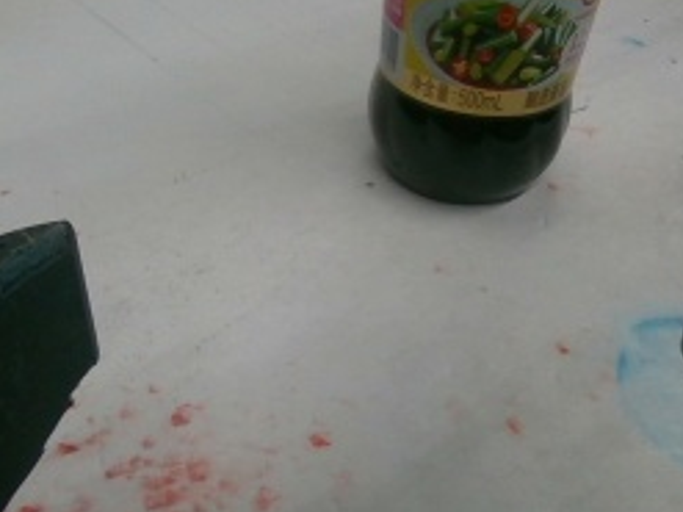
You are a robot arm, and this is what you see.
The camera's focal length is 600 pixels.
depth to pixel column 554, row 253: 7.2 in
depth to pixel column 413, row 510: 5.0 in
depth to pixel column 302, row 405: 5.6 in
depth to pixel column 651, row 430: 5.5 in
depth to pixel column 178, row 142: 8.7 in
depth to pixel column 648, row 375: 6.0 in
